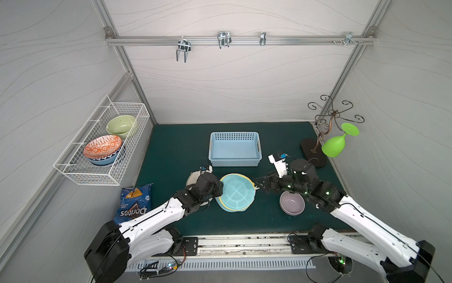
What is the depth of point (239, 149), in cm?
109.8
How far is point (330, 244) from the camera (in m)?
0.607
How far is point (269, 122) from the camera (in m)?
1.278
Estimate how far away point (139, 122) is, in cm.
73.6
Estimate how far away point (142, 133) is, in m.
0.762
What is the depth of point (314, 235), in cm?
65.8
